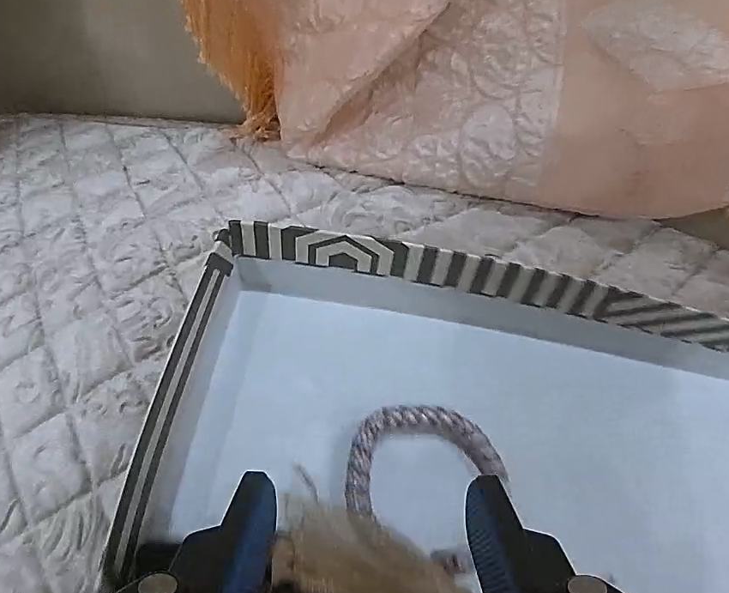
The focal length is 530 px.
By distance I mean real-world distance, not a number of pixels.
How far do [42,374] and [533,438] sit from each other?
0.638 feet

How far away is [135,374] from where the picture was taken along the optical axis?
188 millimetres

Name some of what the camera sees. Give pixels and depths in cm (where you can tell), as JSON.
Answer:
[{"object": "braided pink-grey bracelet", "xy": [418, 426]}, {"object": "striped-rim tray", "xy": [547, 288], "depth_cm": 19.0}]

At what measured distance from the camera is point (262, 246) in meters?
0.194

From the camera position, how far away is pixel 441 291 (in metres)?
0.199

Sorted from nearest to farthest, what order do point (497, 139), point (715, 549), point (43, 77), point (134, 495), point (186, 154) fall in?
point (134, 495) < point (715, 549) < point (497, 139) < point (186, 154) < point (43, 77)

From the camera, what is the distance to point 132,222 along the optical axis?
0.239m

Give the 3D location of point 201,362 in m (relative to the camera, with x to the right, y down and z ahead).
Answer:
(-0.056, 0.022, 0.174)

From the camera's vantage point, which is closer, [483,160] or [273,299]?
[273,299]

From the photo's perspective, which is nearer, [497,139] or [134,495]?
[134,495]

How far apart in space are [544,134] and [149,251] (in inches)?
7.53

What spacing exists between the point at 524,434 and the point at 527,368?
28 millimetres

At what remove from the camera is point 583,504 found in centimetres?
16.7

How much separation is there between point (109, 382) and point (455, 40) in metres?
0.213

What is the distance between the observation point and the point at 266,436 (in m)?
0.174

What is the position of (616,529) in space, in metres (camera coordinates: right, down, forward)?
(0.092, 0.081, 0.162)

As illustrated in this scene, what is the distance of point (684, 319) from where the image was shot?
186mm

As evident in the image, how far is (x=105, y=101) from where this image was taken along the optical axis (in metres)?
0.319
